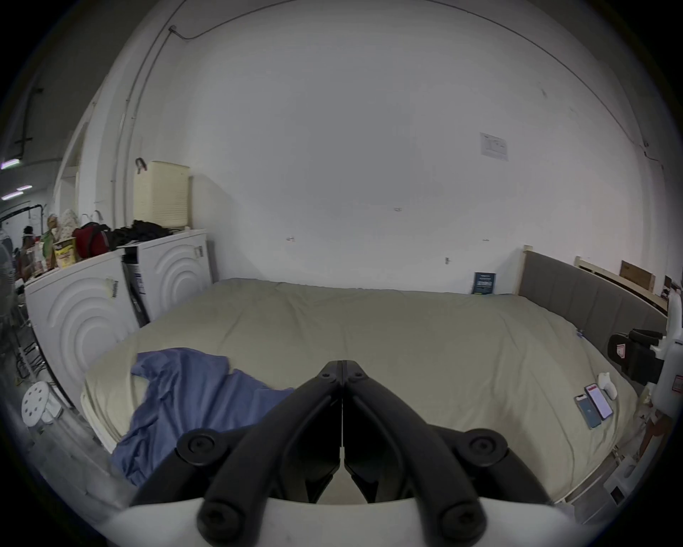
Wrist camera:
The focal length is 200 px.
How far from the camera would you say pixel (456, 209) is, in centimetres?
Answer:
Approximately 106.5 centimetres.
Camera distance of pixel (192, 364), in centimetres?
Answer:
Approximately 45.6 centimetres.
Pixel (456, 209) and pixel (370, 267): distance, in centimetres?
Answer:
Approximately 65.0 centimetres.
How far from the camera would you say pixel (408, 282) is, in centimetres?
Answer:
Approximately 121.7 centimetres.
